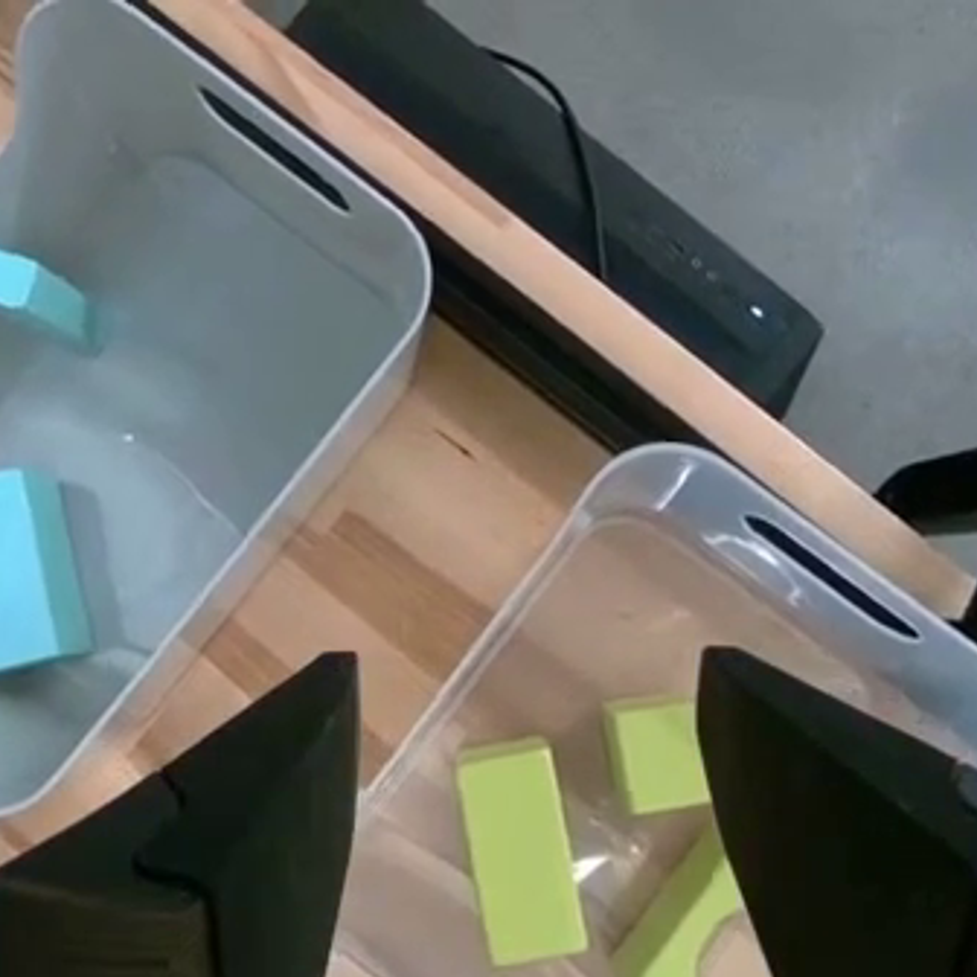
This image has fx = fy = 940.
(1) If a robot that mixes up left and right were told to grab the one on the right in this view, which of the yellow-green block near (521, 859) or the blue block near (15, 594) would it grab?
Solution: The blue block.
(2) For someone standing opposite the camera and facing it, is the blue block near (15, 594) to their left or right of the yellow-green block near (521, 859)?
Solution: Right.
